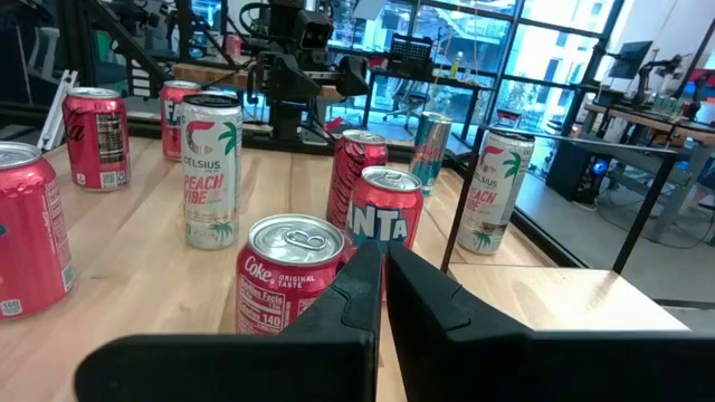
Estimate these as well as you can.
- Scanning the picture left to right like English text, which would you reach first, the red cola can at <361, 149> or the silver canned beverage at <212, 118>? Format: JSON
- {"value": "the silver canned beverage"}
- Suppose the robot spins its wrist half a turn around the camera's viewing axis. Would the red cola can at <361, 149> then appear left or right of the silver canned beverage at <212, 118>? Format: JSON
- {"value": "left"}
